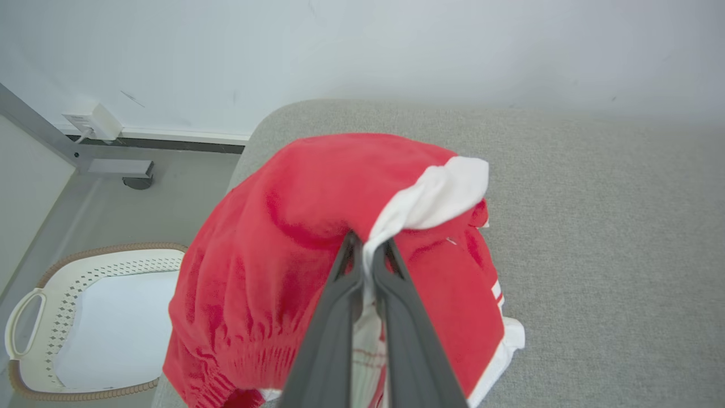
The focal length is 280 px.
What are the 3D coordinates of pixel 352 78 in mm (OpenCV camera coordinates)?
(-17, -219, 518)

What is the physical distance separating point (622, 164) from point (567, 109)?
298 millimetres

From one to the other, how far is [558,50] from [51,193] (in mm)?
1044

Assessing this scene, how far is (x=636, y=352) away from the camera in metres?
0.191

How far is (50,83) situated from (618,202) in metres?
1.021

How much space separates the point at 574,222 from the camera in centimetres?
24.4

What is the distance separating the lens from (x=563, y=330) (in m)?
0.200

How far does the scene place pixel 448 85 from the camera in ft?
1.661

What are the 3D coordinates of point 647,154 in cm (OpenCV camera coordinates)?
(31.8, -4.7, 29.7)

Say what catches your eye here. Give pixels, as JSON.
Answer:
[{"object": "red garment", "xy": [294, 226]}]

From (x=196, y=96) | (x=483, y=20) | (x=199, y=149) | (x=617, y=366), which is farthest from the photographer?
(x=199, y=149)

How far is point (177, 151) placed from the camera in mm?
686

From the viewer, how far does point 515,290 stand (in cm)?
21.4

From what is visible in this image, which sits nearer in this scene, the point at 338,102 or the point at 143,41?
the point at 338,102

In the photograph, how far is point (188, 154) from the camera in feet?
2.240

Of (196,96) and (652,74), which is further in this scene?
(196,96)

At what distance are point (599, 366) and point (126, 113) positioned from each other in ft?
2.863

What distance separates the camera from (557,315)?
0.671 ft
